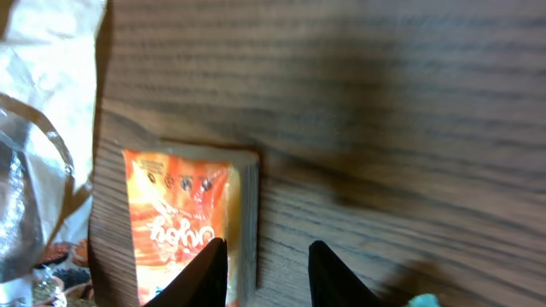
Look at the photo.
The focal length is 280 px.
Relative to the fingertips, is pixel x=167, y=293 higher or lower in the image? Lower
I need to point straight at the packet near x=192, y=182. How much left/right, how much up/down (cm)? Left 3.0 centimetres, up 1.6 centimetres
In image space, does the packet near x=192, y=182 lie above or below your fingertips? Above
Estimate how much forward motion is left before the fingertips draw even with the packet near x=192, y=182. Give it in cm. Around 2.0 centimetres
